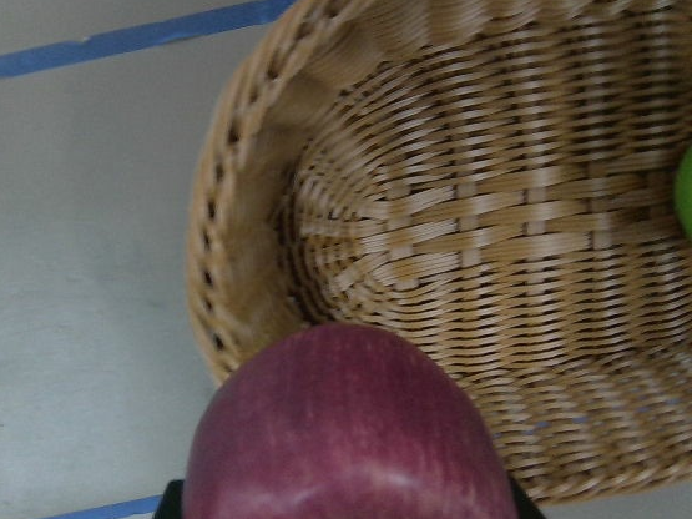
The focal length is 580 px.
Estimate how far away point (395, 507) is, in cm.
12.2
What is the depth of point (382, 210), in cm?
27.6
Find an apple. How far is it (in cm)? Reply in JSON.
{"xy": [347, 472], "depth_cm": 12.4}
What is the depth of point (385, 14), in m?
0.218
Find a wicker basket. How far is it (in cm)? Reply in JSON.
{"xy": [438, 167], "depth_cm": 27.3}
